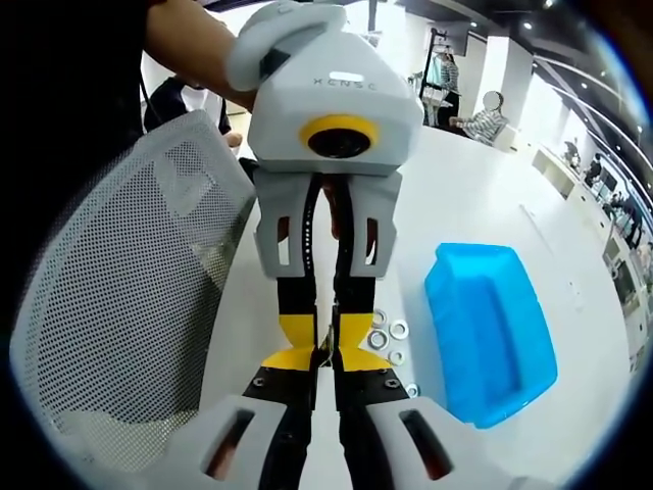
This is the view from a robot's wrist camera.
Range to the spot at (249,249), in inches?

about 9.3 in

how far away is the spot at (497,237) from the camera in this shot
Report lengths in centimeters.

about 27.6 cm

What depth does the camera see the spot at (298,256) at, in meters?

about 0.118 m

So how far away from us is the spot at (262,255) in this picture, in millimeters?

about 118 mm

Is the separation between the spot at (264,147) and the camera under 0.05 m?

no

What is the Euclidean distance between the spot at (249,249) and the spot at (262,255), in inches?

about 5.2 in

